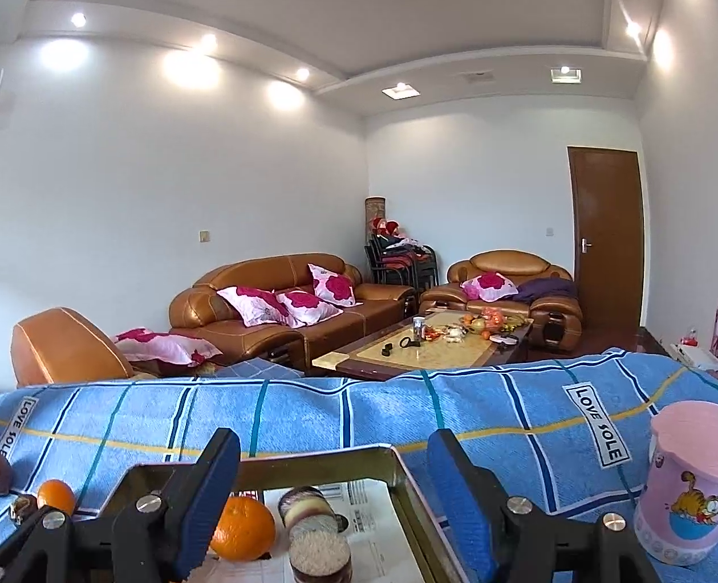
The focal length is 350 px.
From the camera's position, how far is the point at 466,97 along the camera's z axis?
3.77 metres

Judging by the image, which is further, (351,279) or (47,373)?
(351,279)

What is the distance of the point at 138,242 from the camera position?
208.4 centimetres

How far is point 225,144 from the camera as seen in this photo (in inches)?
106.03

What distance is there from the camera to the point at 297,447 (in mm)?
259

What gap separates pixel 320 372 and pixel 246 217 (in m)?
1.93

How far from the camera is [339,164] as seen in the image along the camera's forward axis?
159.27 inches

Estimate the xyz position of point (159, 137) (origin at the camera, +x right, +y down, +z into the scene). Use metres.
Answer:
(-1.456, -1.237, 2.170)

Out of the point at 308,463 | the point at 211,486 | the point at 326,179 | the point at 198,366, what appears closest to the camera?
the point at 211,486

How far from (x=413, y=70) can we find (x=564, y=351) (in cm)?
310.1

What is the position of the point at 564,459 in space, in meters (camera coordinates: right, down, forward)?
(0.166, 0.124, 0.219)

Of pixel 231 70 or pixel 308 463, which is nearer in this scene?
pixel 308 463

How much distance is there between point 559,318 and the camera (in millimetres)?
2623

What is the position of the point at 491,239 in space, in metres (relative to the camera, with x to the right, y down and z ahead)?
(1.542, -0.637, 3.878)

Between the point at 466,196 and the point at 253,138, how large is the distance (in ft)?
8.11

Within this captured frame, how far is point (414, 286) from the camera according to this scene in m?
3.74

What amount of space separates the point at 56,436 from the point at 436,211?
4293 millimetres

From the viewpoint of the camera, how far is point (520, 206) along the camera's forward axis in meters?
3.67

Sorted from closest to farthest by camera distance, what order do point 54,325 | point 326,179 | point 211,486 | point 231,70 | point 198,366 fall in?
point 211,486 → point 54,325 → point 198,366 → point 231,70 → point 326,179

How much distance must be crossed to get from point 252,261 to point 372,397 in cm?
260.6

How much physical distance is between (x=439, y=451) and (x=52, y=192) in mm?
2491

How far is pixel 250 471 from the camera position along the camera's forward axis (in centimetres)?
21.6

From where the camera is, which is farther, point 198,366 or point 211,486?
point 198,366
